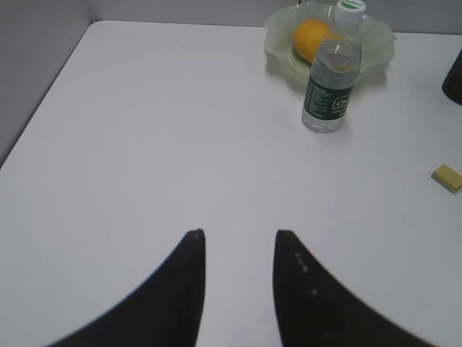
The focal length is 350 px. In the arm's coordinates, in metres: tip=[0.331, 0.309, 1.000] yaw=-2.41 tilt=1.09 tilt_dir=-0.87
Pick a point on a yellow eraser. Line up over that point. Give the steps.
Yellow eraser: pixel (443, 175)
Spot straight below the gripper: below the image
Offset right in the image ≈ 0.268 m
Offset up in the image ≈ 0.225 m
Image right, in the arm's axes = (cos(yaw), sin(yaw)) = (cos(-2.41), sin(-2.41)) = (-0.744, -0.668)
Image up, in the arm's axes = (-sin(yaw), cos(yaw)) = (0.668, -0.744)
Move = offset right · image right + offset up · image up = 0.268 · (-0.744, -0.668) + 0.225 · (0.668, -0.744) = (-0.049, -0.346) m
Goal = tip + move = (0.331, 0.309) + (-0.049, -0.346) = (0.282, -0.037) m
Distance to move = √((-0.049)² + (-0.346)²) = 0.349 m
Lined up before the move (within 0.02 m)? 0.349 ≥ 0.02, so no
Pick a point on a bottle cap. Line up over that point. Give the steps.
Bottle cap: pixel (349, 14)
Spot straight below the gripper: below the image
Offset right in the image ≈ 0.126 m
Offset up in the image ≈ 0.320 m
Image right, in the arm's axes = (cos(yaw), sin(yaw)) = (cos(-2.41), sin(-2.41)) = (-0.744, -0.668)
Image up, in the arm's axes = (-sin(yaw), cos(yaw)) = (0.668, -0.744)
Move = offset right · image right + offset up · image up = 0.126 · (-0.744, -0.668) + 0.320 · (0.668, -0.744) = (0.120, -0.322) m
Goal = tip + move = (0.331, 0.309) + (0.120, -0.322) = (0.451, -0.013) m
Distance to move = √(0.120² + (-0.322)²) = 0.344 m
Lined up before the move (within 0.02 m)? 0.344 ≥ 0.02, so no
